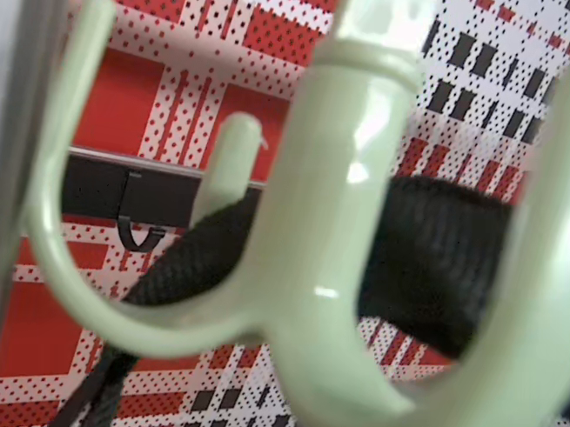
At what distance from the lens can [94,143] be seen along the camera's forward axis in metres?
0.33

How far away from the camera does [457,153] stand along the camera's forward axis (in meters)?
0.56

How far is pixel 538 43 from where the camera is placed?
1.853 ft

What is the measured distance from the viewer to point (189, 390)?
0.48 m

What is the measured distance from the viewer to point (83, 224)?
0.35m

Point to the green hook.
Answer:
(323, 237)

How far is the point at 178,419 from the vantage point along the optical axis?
488mm

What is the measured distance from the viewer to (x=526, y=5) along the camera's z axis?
53.3 centimetres

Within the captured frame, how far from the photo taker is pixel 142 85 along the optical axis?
33.5cm
